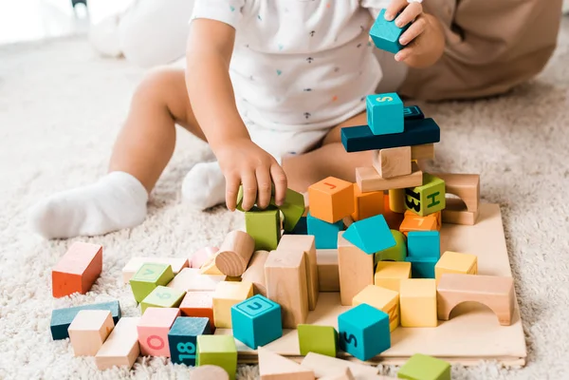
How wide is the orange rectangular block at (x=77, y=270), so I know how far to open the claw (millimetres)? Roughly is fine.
Approx. 38 mm.
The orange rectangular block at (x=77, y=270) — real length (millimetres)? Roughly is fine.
Approx. 65 mm.
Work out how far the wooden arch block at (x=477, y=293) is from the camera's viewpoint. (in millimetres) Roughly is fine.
Approx. 949 mm.
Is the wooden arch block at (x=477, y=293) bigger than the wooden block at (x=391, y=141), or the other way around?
The wooden block.
